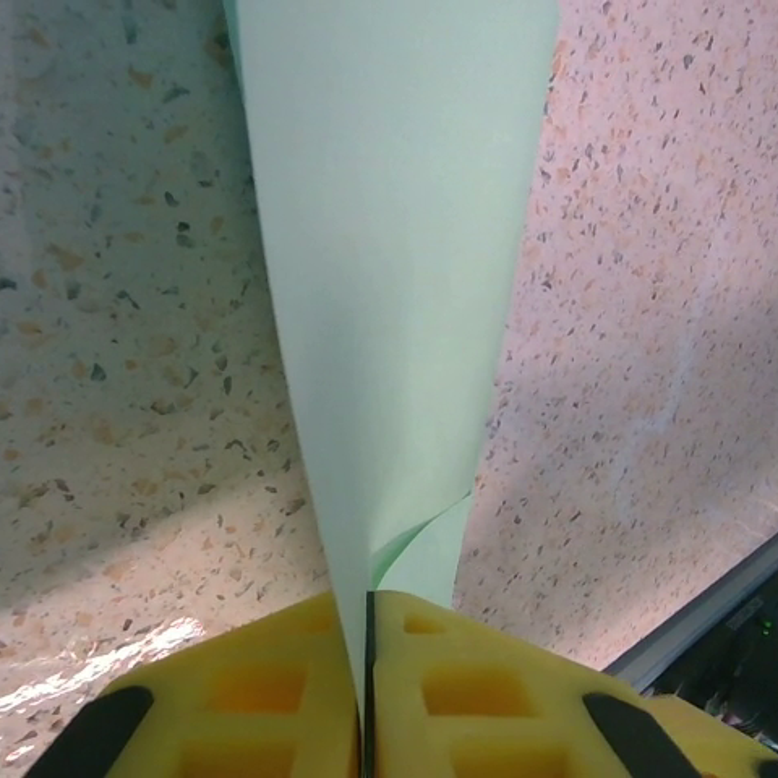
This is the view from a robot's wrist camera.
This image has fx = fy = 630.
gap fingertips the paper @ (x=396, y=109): 8.2 centimeters
